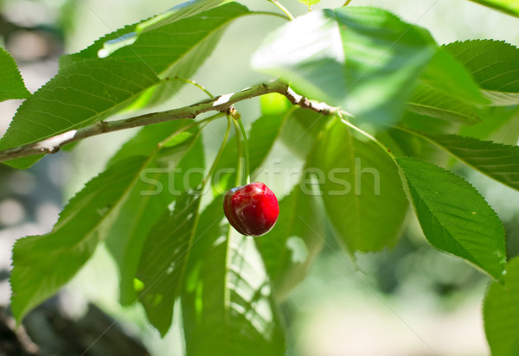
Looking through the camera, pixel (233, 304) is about 30.7 centimetres away.
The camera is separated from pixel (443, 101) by 26.4 centimetres.
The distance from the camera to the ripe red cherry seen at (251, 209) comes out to 26.4 centimetres.
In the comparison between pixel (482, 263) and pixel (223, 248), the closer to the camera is pixel (482, 263).
